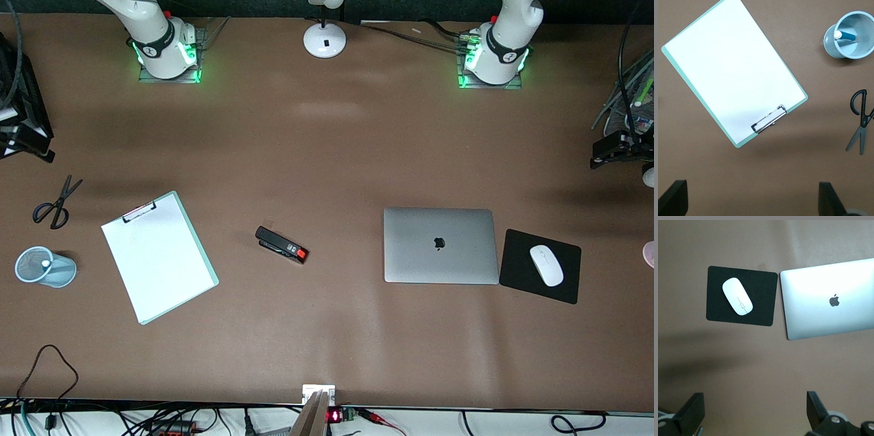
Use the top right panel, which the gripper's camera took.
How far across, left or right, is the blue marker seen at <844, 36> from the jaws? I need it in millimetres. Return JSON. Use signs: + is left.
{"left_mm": -166}
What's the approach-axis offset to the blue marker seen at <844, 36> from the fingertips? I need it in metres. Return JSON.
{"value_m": 0.306}
